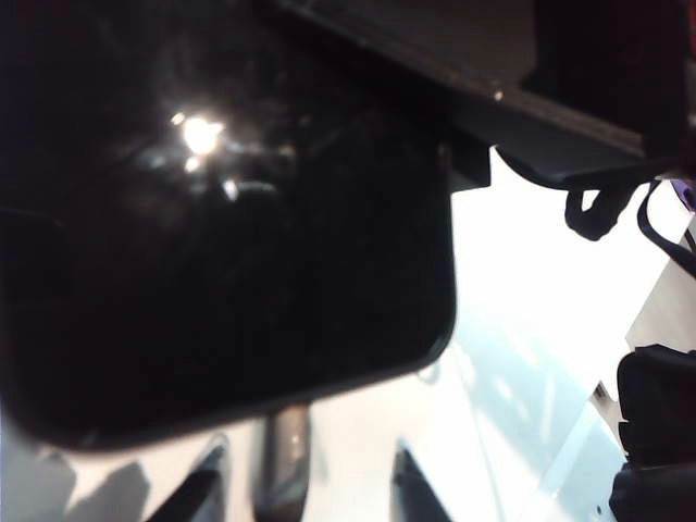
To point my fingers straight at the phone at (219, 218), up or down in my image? Looks like up.
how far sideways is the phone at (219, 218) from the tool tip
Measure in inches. About 0.5 in to the left.
